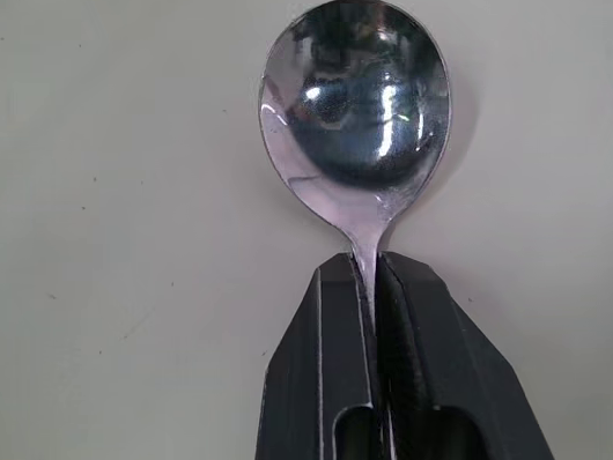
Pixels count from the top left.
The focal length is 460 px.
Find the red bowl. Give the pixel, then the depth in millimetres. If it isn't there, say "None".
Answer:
None
